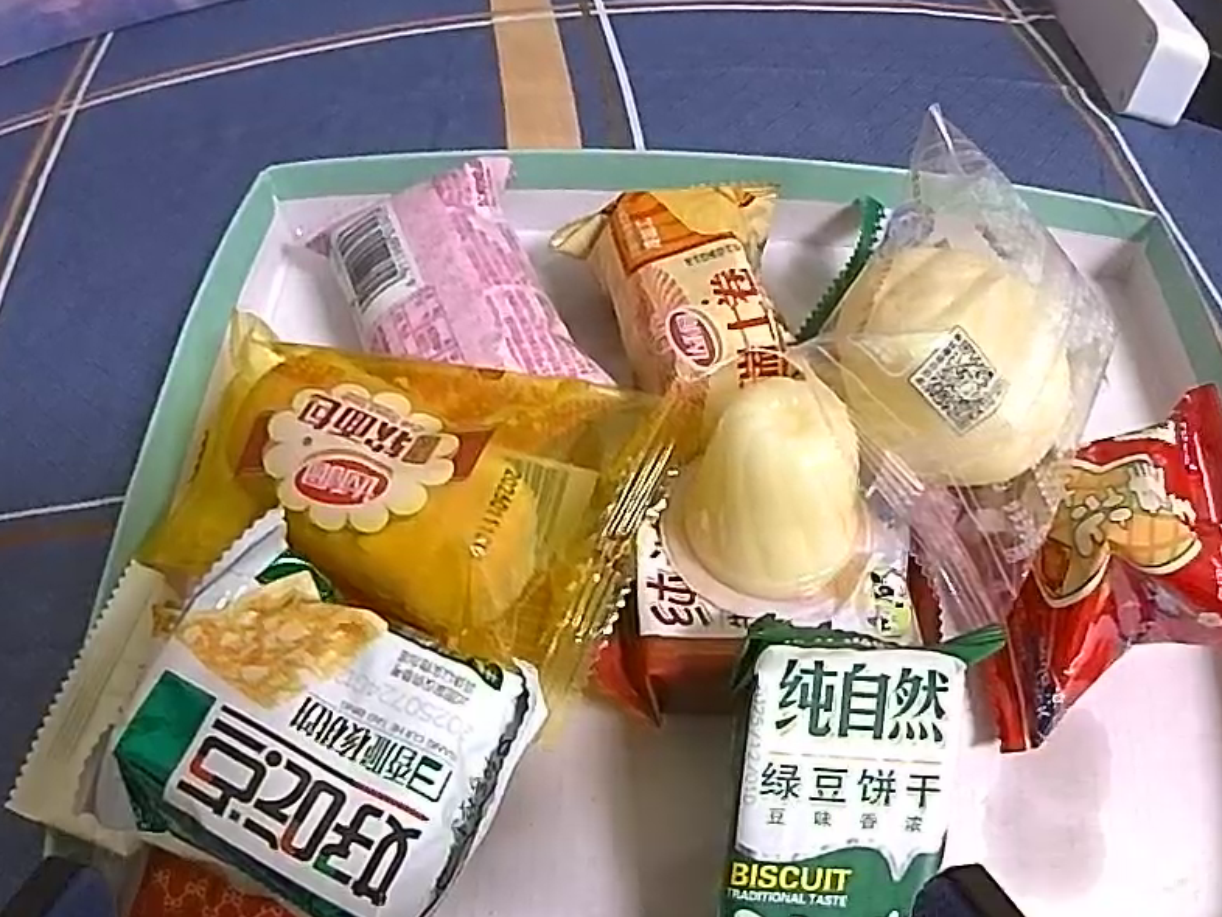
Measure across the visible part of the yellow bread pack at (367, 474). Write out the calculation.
Actual span: about 9.6 cm
Endpoints: (205, 429), (633, 549)
Span in pixels = sqrt((633 - 205)^2 + (549 - 429)^2) = 445 px
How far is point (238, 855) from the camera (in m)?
0.15
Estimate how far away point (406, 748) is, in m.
0.15
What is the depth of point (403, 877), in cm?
14.6
